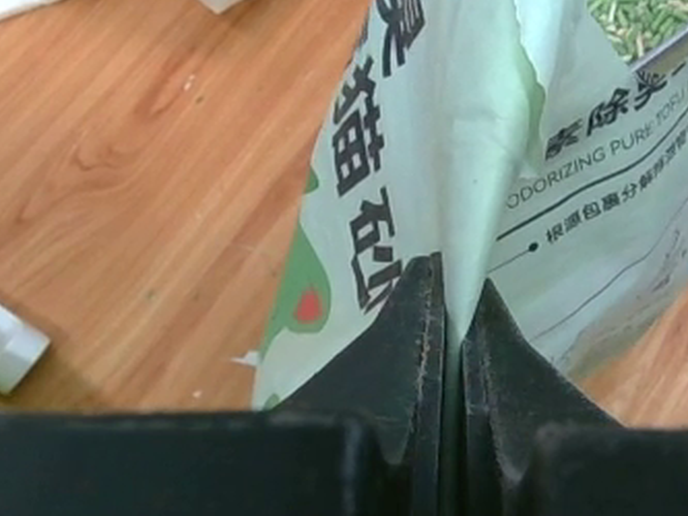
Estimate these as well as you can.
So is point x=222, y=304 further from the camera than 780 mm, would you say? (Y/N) N
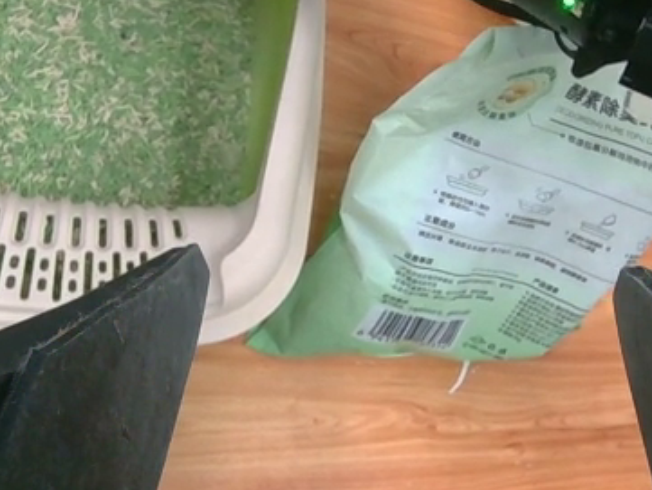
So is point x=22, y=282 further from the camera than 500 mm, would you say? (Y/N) N
